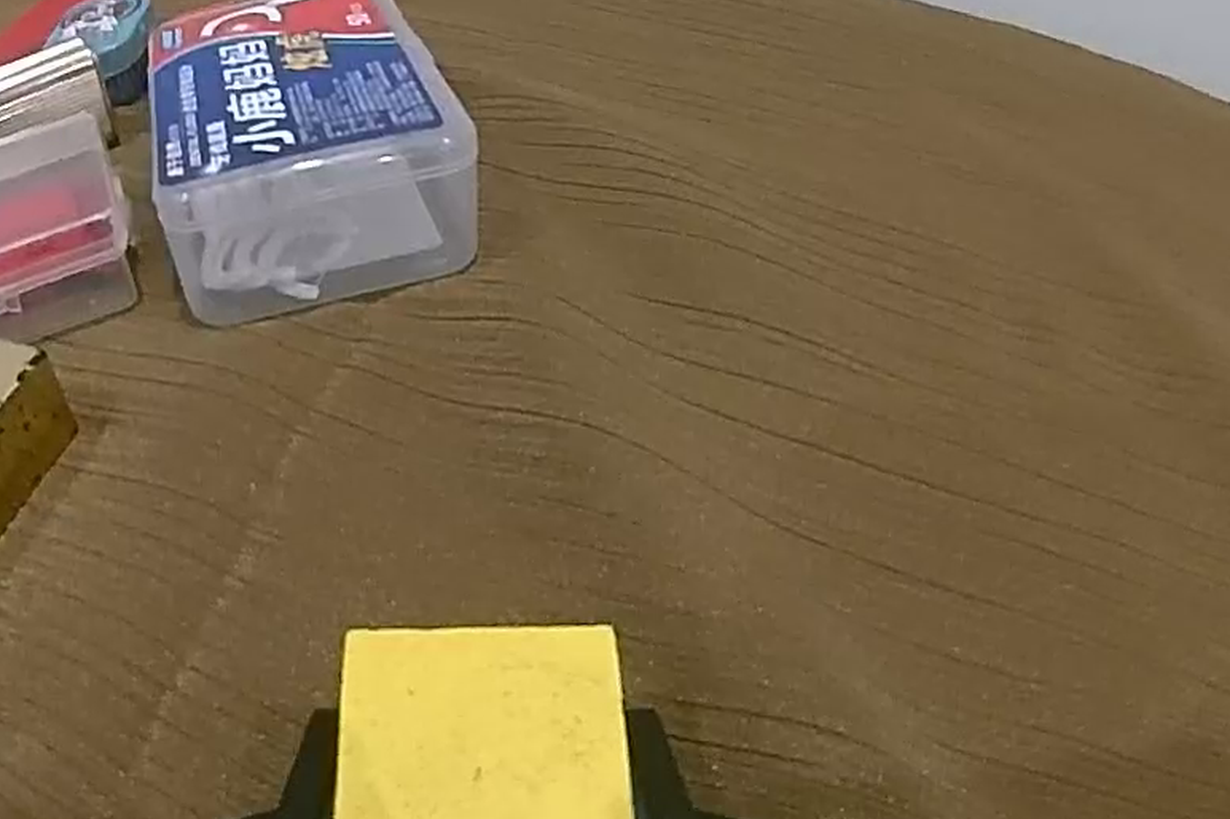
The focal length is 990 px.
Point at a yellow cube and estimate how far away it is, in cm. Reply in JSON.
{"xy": [478, 756], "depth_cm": 9.9}
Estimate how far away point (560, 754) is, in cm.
9.9
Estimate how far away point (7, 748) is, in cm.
13.0
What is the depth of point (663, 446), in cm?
16.6
